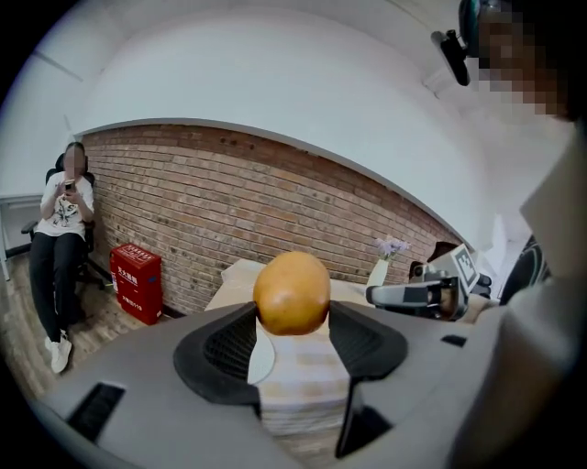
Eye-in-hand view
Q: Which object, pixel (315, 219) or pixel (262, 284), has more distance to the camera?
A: My answer is pixel (315, 219).
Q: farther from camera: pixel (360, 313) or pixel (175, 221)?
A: Pixel (175, 221) is further.
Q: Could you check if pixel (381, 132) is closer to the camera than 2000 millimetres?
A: Yes
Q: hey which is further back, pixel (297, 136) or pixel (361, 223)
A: I'd go with pixel (361, 223).
